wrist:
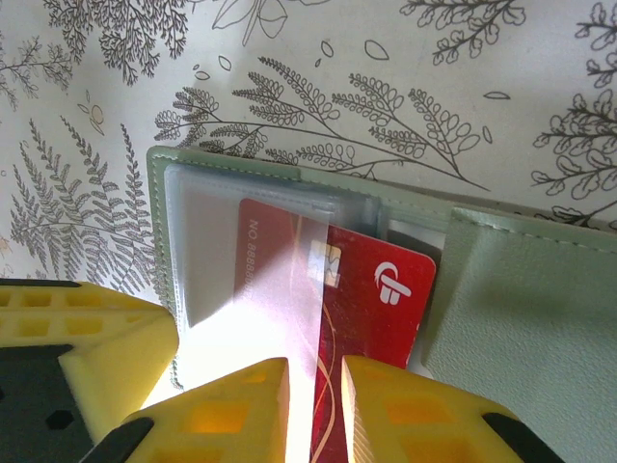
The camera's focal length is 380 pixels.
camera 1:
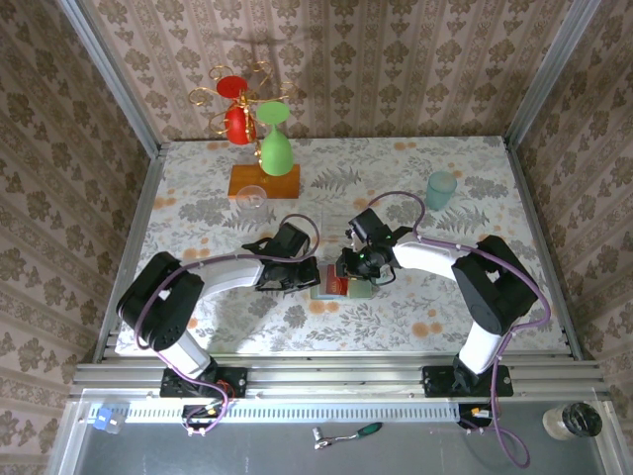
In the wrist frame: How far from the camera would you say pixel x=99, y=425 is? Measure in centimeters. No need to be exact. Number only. 10
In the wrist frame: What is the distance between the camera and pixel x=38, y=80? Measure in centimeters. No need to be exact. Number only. 17
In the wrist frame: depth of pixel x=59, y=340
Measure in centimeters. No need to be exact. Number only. 10
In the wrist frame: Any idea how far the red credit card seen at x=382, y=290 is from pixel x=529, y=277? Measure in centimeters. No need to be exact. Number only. 3
